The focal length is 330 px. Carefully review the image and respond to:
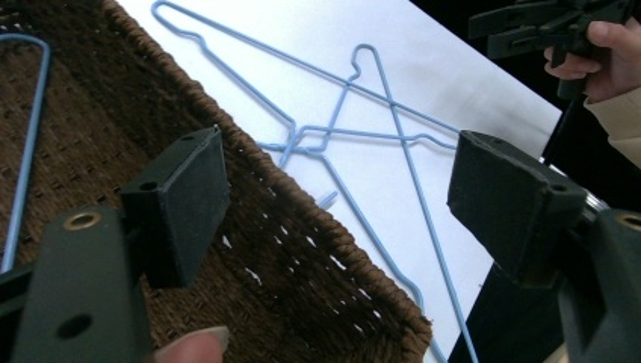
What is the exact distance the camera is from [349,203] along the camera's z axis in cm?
29.6

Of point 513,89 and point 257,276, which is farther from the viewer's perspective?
point 513,89

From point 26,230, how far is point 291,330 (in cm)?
17.7

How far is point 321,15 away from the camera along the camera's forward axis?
46.1 centimetres

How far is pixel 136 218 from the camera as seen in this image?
73mm

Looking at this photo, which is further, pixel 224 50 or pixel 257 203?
pixel 224 50

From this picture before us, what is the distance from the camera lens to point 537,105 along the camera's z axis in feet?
1.729

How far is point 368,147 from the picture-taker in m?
0.345

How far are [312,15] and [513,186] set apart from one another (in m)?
0.441

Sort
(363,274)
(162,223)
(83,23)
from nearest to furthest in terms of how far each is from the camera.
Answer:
(162,223) → (363,274) → (83,23)

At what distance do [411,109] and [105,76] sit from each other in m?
0.316

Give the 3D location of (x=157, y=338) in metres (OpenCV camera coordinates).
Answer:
(-0.095, 0.092, 0.191)

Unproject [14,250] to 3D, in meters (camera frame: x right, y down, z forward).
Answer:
(-0.180, 0.040, 0.192)

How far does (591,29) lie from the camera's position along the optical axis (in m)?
0.304

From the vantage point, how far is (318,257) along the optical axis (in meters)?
0.148

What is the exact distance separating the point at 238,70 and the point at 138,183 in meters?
0.300

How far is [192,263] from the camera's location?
0.279ft
